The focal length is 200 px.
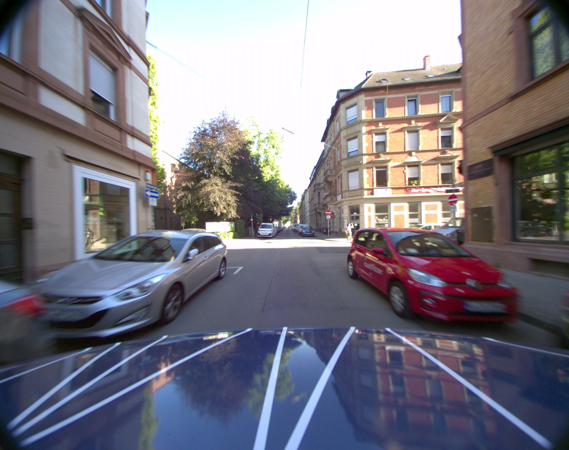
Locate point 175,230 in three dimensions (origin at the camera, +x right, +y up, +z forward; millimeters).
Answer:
(-22544, -637, 40863)

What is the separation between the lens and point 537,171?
7490 mm

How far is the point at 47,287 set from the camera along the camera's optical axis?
2829 mm

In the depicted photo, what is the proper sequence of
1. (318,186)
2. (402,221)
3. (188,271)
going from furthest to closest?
(318,186) → (402,221) → (188,271)

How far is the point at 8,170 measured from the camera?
14.4 feet

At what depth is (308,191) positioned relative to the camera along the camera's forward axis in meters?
59.1

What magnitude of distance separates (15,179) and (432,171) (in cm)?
2574

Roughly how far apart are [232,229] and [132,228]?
1685 cm

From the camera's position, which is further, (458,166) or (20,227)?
(458,166)

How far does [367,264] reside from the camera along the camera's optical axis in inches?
172

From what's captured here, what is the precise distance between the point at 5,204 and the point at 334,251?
12011mm

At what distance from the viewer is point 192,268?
165 inches

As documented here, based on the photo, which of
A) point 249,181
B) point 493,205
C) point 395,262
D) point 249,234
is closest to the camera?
point 395,262

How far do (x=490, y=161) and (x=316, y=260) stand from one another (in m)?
6.88

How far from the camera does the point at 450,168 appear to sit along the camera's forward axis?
19.6 m

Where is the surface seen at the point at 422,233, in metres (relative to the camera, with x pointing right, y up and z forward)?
(11.21, -0.48, 16.31)

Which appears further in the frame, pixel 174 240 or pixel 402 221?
pixel 402 221

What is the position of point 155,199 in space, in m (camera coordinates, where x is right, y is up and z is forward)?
(-5.36, 1.15, 8.26)

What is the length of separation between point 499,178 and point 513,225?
139cm

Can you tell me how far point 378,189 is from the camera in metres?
20.1

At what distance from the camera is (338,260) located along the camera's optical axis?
9.39m

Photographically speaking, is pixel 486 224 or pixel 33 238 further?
pixel 486 224

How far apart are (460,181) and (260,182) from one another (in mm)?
26739
